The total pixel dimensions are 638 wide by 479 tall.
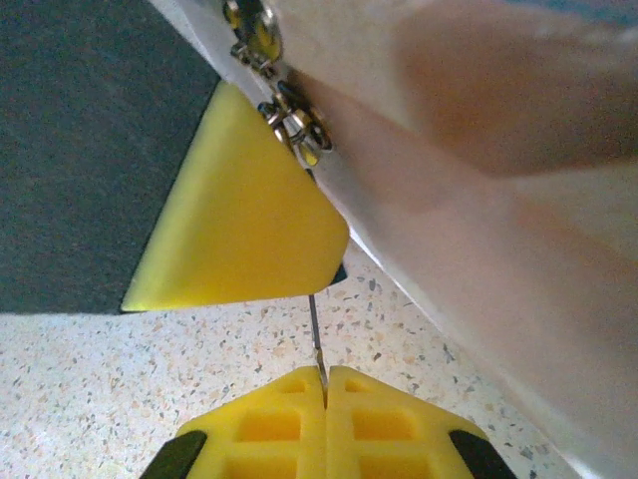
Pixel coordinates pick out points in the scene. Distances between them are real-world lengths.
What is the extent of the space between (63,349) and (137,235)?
0.220 metres

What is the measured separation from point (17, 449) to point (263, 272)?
23.1cm

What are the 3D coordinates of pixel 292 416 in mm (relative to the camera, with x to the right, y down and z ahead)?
(-5, 32, 72)

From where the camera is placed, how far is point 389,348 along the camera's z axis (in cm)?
14.9

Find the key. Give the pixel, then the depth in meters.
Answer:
[316, 334], 0.159 meters

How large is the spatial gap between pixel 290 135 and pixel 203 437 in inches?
2.41

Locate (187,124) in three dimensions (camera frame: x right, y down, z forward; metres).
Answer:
(-0.019, -0.017, 0.055)

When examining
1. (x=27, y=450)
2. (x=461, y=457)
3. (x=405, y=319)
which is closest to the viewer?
(x=461, y=457)

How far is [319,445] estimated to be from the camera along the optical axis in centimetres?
6.0

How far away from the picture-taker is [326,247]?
76 mm

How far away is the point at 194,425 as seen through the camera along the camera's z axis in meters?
0.066

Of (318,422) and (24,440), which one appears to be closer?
(318,422)

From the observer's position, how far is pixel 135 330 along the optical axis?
0.209 m

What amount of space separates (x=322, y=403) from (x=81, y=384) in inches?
7.55

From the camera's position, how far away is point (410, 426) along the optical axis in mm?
68

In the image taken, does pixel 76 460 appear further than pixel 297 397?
Yes

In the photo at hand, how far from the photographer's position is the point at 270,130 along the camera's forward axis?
0.198 ft

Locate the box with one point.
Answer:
(478, 200)

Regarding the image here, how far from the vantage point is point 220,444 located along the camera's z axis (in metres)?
0.061
